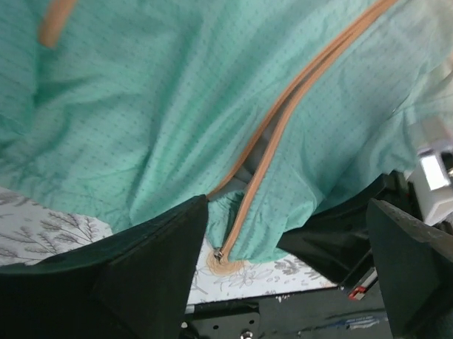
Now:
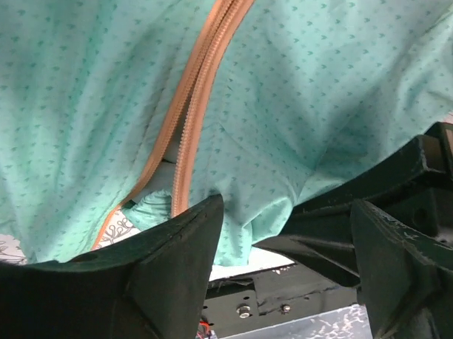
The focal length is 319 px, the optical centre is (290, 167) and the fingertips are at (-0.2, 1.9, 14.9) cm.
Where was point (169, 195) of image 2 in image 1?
[239, 192]
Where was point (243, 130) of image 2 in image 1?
[294, 161]
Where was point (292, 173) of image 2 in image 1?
[316, 191]
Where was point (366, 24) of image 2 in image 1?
[359, 109]
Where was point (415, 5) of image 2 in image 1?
[384, 101]
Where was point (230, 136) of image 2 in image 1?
[287, 163]
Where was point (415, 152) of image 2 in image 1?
[381, 180]
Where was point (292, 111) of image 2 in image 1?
[317, 156]
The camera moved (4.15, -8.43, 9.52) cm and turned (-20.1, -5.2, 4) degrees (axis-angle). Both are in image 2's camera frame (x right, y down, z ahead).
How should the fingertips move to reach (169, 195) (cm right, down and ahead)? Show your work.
Match in image 1: (239, 192)
Lens distortion: small
Without the rotation = (239, 192) rotated by (20.1, 5.2, -4) degrees = (265, 81)
Shift in y = 81 - 195 = -114 px
Pixels from centre = 81 - 167 = -86 px
Depth = (focal length * move down - pixels from centre * move ahead) / shift = (319 * (-8.43) - (-86) * 9.52) / (-114) = (-2689.17 - (-818.72)) / (-114) = -1870.45 / (-114) = 16.4 cm
Right of the camera = (x - centre x) * depth / focal length = (169 - 290) * 16.4 / 319 = -6.2 cm
Down from the camera = (y - centre y) * depth / focal length = (195 - 167) * 16.4 / 319 = 1.4 cm
Offset = (right, down, depth) - fingertips = (-6.2, 1.4, 16.4) - (-0.2, 1.9, 14.9) = (-6.0, -0.5, 1.5) cm
Would closing now pinch that exact spot? no
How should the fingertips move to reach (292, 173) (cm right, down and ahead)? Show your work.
Match in image 1: (316, 191)
Lens distortion: small
Without the rotation = (316, 191) rotated by (20.1, 5.2, -4) degrees = (345, 73)
Shift in y = 73 - 173 = -100 px
Pixels from centre = 73 - 167 = -94 px
Depth = (focal length * move down - pixels from centre * move ahead) / shift = (319 * (-8.43) - (-94) * 9.52) / (-100) = (-2689.17 - (-894.88)) / (-100) = -1794.29 / (-100) = 17.9 cm
Right of the camera = (x - centre x) * depth / focal length = (292 - 290) * 17.9 / 319 = 0.1 cm
Down from the camera = (y - centre y) * depth / focal length = (173 - 167) * 17.9 / 319 = 0.3 cm
Offset = (right, down, depth) - fingertips = (0.1, 0.3, 17.9) - (-0.2, 1.9, 14.9) = (0.3, -1.6, 3.0) cm
Would closing now pinch that exact spot? no
